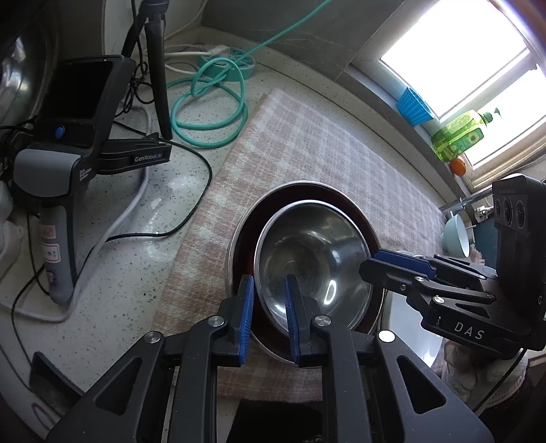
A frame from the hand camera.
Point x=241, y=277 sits 13 cm from the camera.
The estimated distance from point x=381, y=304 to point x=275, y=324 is 10 cm.
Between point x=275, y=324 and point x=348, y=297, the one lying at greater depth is point x=348, y=297.
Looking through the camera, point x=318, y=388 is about 18 cm away.
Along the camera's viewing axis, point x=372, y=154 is 36 cm out.
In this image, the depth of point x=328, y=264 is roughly 18 cm.
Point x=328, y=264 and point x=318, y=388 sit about 15 cm from each other.
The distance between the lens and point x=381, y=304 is 16 cm.
